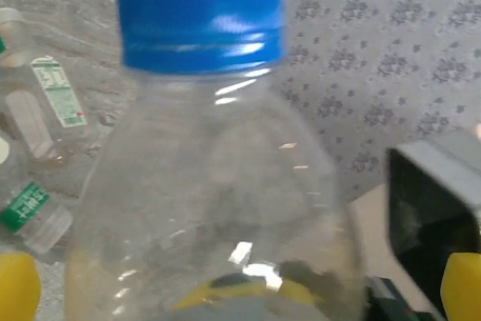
If paint floods the photo upward from the bottom, does the green-and-white label @ (49, 73) stay clear of it longer than the white cap @ (4, 15)? Answer: no
In a per-half count of items, which half's total, left or right, does the white cap @ (4, 15) not add to? Answer: right
Should someone who says the white cap @ (4, 15) appears right of the gripper in the wrist camera view be corrected? Answer: yes
